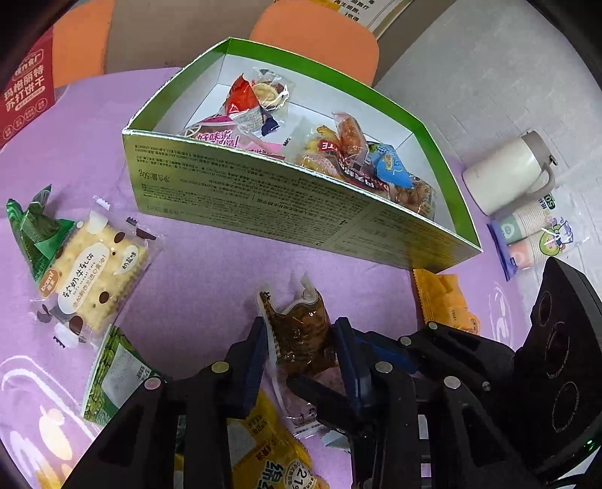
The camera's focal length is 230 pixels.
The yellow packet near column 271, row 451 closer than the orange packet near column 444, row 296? Yes
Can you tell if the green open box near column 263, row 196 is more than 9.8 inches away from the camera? No
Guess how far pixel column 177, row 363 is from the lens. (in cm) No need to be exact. About 11 centimeters
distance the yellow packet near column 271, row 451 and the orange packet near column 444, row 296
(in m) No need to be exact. About 0.18 meters
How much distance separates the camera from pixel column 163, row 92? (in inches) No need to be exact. About 4 inches
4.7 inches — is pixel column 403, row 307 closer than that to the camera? No
